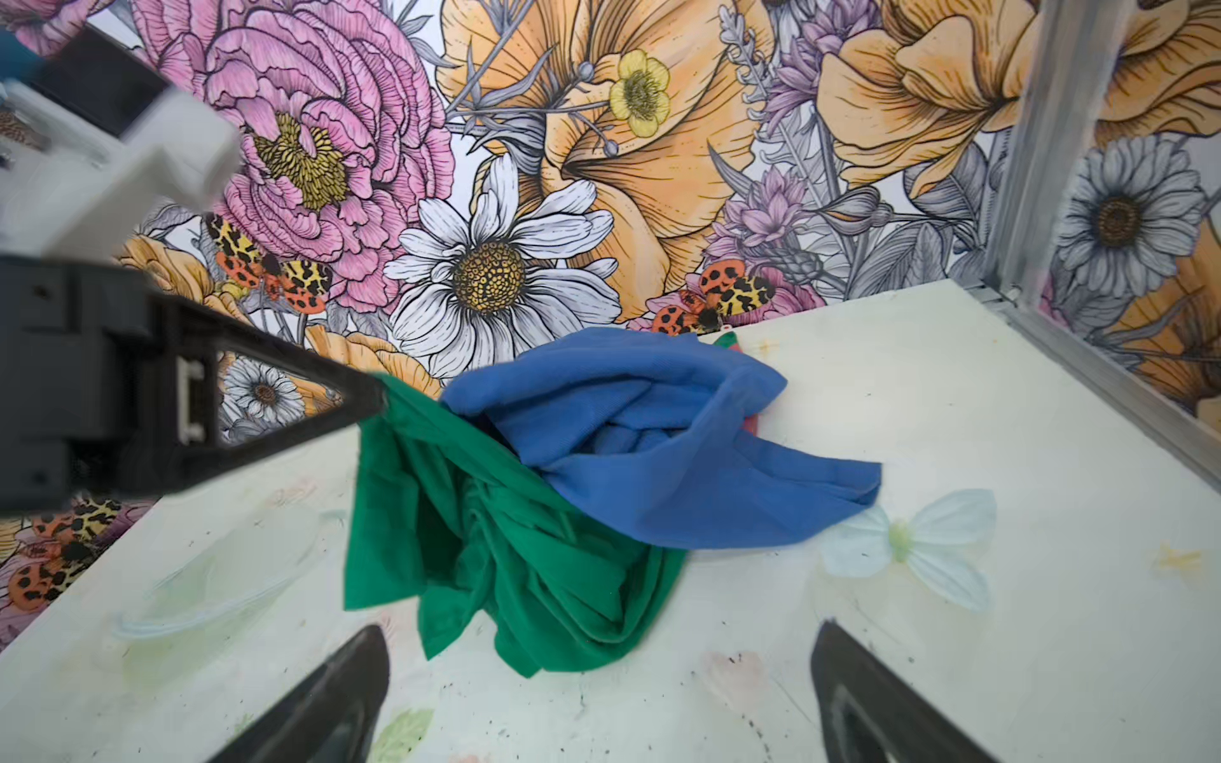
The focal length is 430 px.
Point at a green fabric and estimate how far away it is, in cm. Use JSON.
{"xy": [468, 536], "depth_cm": 26.5}
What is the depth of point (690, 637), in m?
0.275
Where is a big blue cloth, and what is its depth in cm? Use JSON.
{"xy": [617, 409], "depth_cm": 29.4}
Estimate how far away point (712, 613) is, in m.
0.282
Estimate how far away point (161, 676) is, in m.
0.388
